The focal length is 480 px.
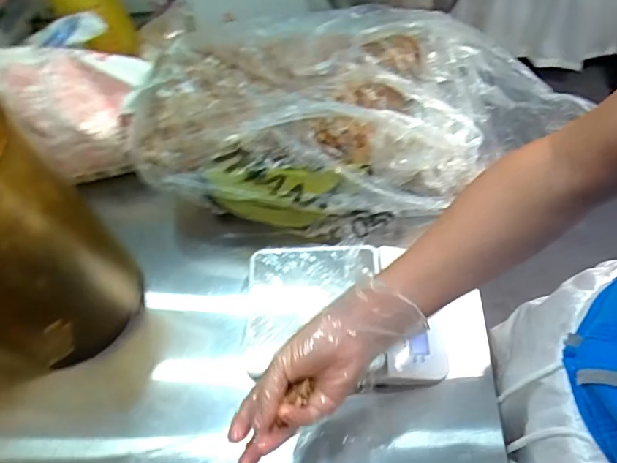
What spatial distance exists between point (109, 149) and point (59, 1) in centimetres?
25.4

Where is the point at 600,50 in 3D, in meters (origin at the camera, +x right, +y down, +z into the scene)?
(1.183, -0.731, 1.867)

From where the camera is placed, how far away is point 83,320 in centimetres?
57.1

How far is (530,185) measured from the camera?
358 millimetres

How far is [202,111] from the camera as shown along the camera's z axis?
1.870 ft

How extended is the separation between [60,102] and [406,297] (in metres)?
0.52

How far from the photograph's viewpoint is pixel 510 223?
36.3 cm

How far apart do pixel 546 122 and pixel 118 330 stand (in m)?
0.59

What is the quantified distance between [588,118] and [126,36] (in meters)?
0.72

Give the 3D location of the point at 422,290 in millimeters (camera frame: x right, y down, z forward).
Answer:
(90, 46, 368)

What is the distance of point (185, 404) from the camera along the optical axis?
648 mm

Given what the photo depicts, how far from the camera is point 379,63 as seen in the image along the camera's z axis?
594mm

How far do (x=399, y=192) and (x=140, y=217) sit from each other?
18.61 inches

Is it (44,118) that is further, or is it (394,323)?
(44,118)

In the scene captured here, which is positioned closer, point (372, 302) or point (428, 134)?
point (372, 302)

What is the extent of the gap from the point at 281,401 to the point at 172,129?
1.124ft

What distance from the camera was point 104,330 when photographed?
1.978ft

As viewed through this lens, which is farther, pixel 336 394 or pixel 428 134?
pixel 428 134

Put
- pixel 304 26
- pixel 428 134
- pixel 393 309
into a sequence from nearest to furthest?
1. pixel 393 309
2. pixel 428 134
3. pixel 304 26

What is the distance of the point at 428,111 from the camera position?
534 mm

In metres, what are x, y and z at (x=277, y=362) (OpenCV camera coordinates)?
(-0.023, 0.103, 0.377)

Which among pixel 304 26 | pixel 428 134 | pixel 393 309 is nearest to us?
pixel 393 309

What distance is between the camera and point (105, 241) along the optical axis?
56.9 centimetres
